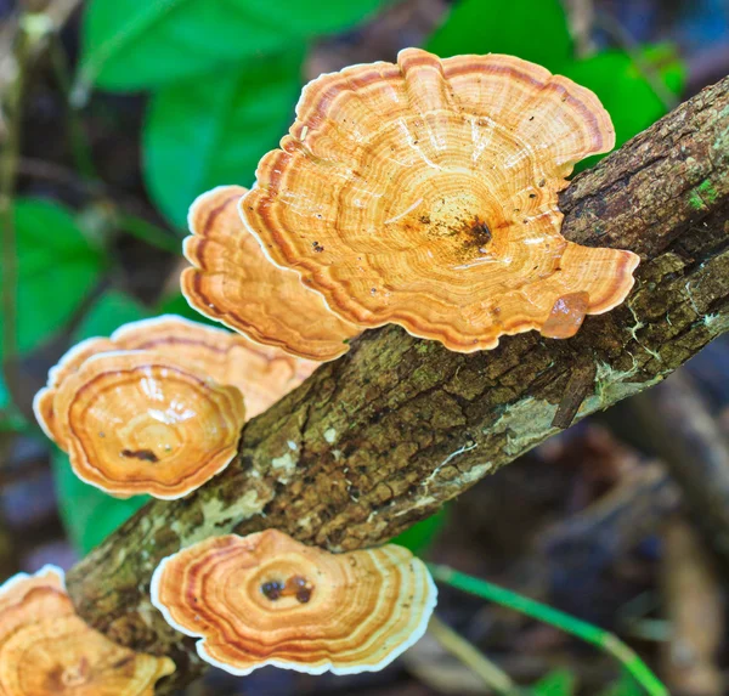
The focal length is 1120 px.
1. Can you estimate how wide the mushroom cap located at (436, 198) actually is?
Somewhere near 7.5 cm.
2. Need depth of the mushroom cap located at (436, 198) from the camera.
Close to 21.9 cm.
